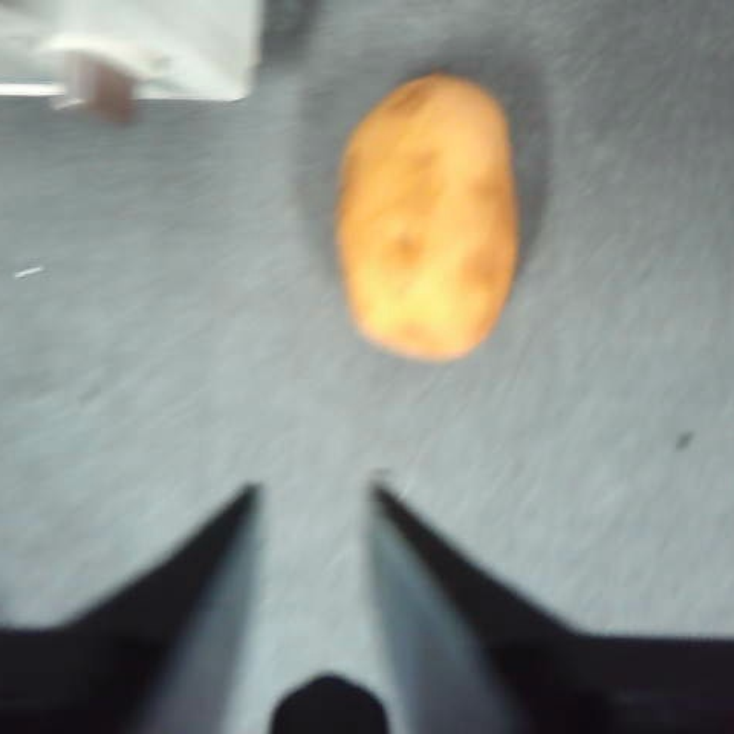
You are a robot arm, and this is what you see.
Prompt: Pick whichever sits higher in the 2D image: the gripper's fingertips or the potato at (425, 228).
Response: the potato at (425, 228)

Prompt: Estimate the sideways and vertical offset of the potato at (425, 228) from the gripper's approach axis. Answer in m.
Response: right by 0.034 metres; up by 0.033 metres

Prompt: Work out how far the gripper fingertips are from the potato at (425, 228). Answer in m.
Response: 0.116 metres

